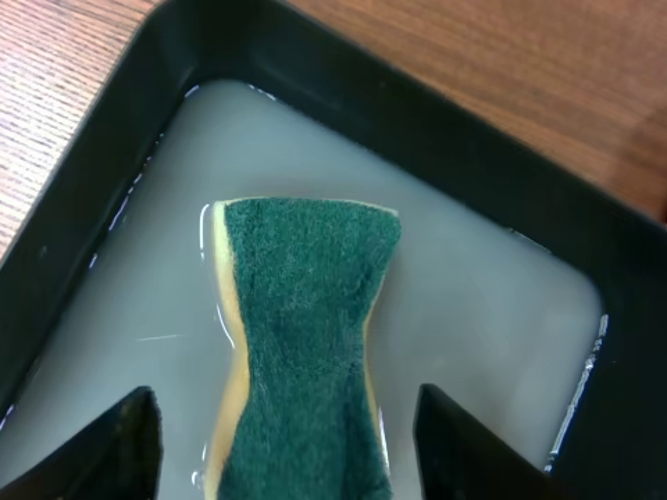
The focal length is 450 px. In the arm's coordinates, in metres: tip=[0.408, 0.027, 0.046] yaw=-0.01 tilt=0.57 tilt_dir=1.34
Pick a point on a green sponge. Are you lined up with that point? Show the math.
Green sponge: at (302, 249)
Going straight down, the gripper lands at: (270, 386)
Error right in the picture ~ 0.008 m
Error up in the picture ~ 0.037 m
Picture right, in the arm's axes = (cos(yaw), sin(yaw)) = (cos(-0.01), sin(-0.01)) = (1.000, -0.010)
Picture up, in the arm's axes = (-sin(yaw), cos(yaw)) = (0.010, 1.000)
Move = error right * picture right + error up * picture up = 0.008 * (1.000, -0.010) + 0.037 * (0.010, 1.000) = (0.008, 0.037) m
New position = tip + move = (0.408, 0.027) + (0.008, 0.037) = (0.416, 0.064) m
Distance to move = sqrt(0.008**2 + 0.037**2) = 0.038 m
Lined up (within 0.02 m)? 0.038 >= 0.02, so no
